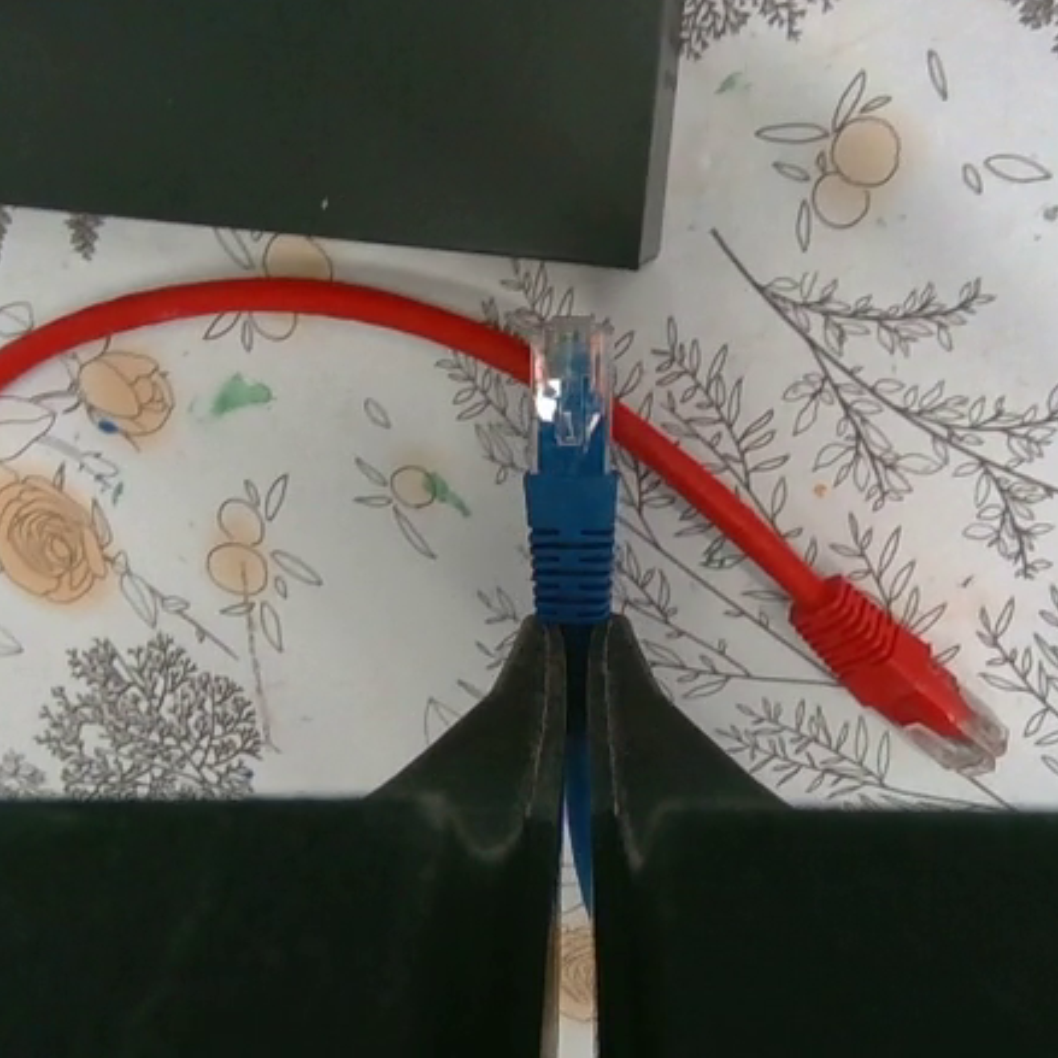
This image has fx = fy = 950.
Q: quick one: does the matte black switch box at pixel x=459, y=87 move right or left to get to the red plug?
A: right
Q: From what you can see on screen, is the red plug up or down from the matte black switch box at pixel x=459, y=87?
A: down
